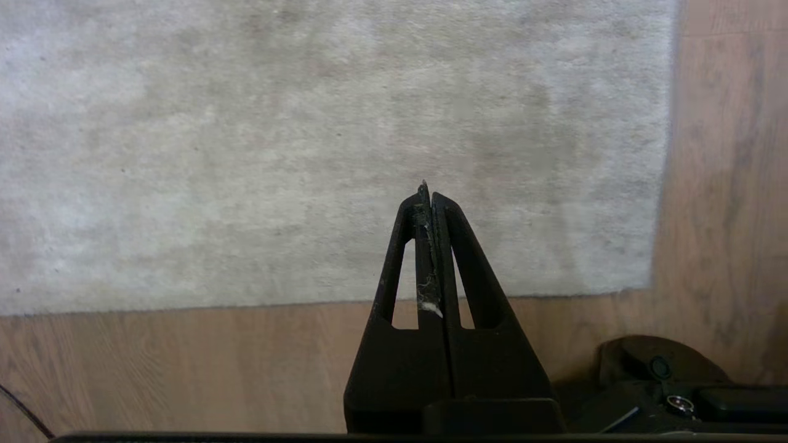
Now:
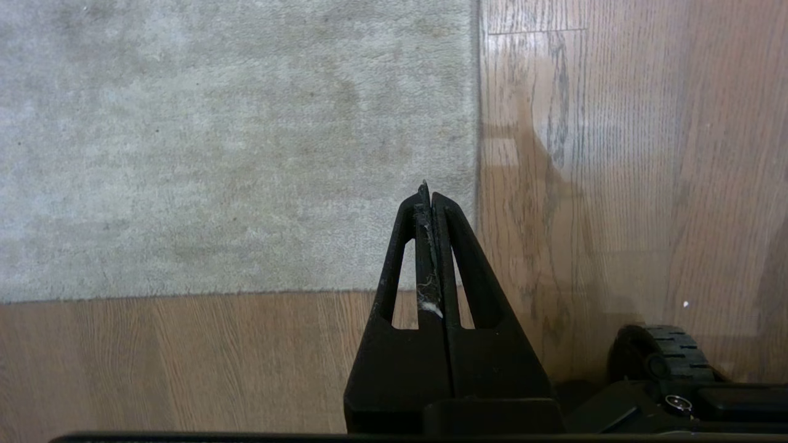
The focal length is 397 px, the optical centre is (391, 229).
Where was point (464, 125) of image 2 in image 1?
[658, 128]
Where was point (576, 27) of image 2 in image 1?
[778, 27]
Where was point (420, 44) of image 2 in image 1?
[617, 47]
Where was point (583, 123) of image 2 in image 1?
[776, 125]
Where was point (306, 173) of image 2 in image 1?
[490, 177]
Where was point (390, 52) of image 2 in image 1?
[586, 55]
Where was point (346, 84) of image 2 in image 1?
[538, 87]
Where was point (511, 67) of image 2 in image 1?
[705, 70]
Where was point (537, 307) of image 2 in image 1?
[710, 311]
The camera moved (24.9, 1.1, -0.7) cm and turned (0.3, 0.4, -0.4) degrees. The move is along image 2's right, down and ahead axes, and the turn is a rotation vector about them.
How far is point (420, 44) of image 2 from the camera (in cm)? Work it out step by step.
In image 1: (617, 47)
Lens distortion: small
With the camera's turn undone = (617, 47) rotated by (-0.3, -0.4, 0.4) degrees = (614, 52)
Shift in x = 614 - 420 = 194 px
Pixels from centre = 614 - 391 = 223 px
Depth = (focal length × move right - pixels from centre × move ahead) / shift = (397 × 24.9 - 223 × (-0.7)) / 194 = (9885.3 - (-156.1)) / 194 = 10041.4 / 194 = 51.8 cm
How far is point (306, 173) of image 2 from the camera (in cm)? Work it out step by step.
In image 1: (490, 177)
Lens distortion: small
With the camera's turn undone = (490, 177) rotated by (-0.3, -0.4, 0.4) degrees = (487, 180)
Shift in x = 487 - 306 = 181 px
Pixels from centre = 487 - 391 = 96 px
Depth = (focal length × move right - pixels from centre × move ahead) / shift = (397 × 24.9 - 96 × (-0.7)) / 181 = (9885.3 - (-67.2)) / 181 = 9952.5 / 181 = 55.0 cm
